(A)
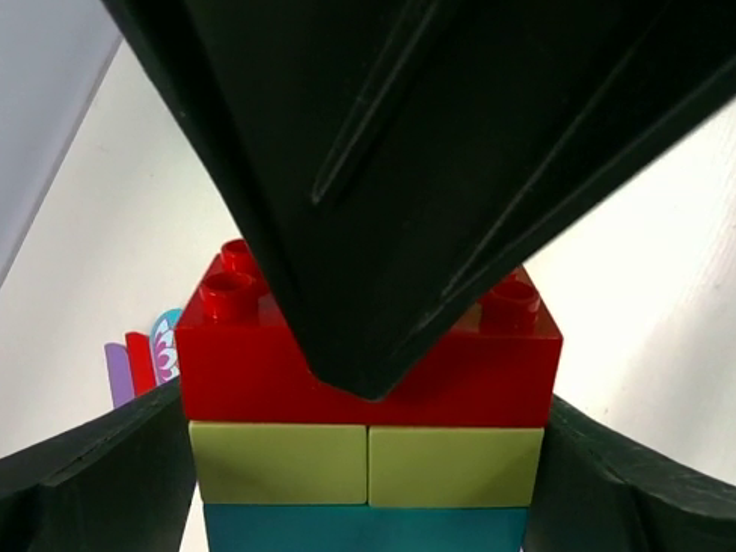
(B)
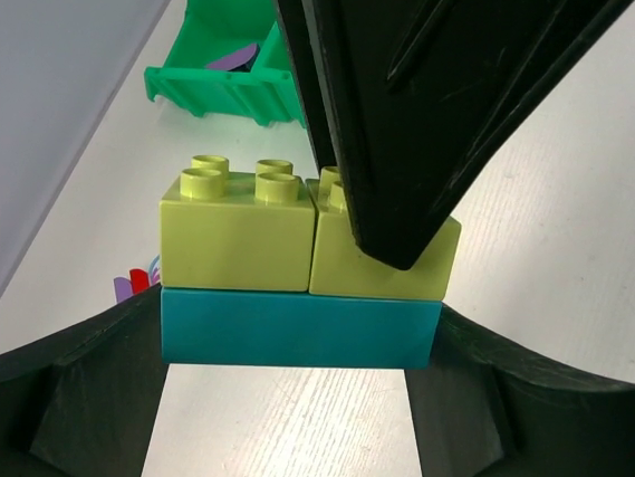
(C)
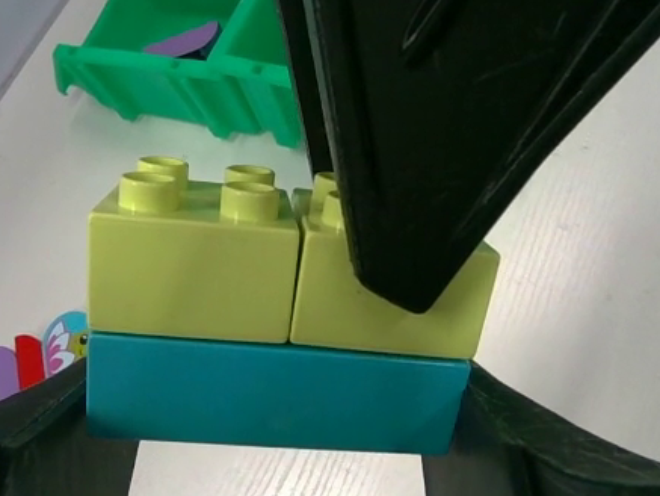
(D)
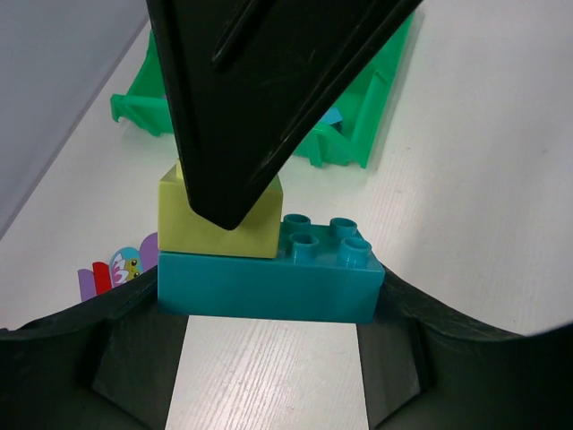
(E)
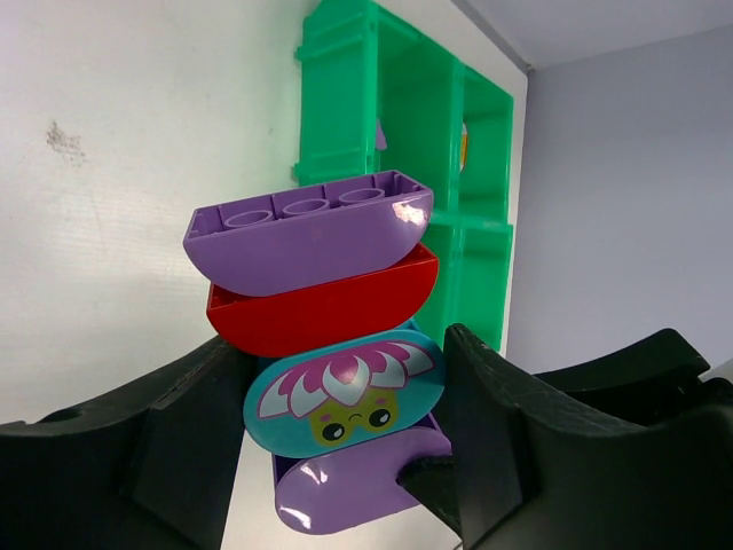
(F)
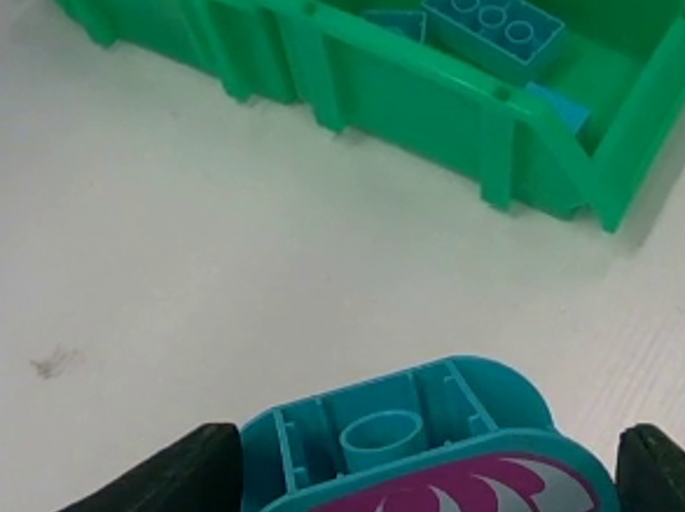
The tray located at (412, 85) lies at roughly 380 mm from the camera.
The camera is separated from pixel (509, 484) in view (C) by 73 mm.
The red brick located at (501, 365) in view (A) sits 97 mm from the camera.
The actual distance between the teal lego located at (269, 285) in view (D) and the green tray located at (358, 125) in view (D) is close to 298 mm.
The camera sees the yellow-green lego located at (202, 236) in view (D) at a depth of 90 mm.
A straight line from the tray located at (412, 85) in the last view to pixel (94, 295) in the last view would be 172 mm long.
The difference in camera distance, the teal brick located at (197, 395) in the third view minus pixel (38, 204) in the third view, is -359 mm.
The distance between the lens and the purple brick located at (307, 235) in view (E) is 106 mm.
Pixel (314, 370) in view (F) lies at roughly 389 mm from the camera.
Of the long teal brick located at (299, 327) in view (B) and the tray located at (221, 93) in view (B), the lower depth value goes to the long teal brick.
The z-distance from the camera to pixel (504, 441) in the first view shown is 103 mm.
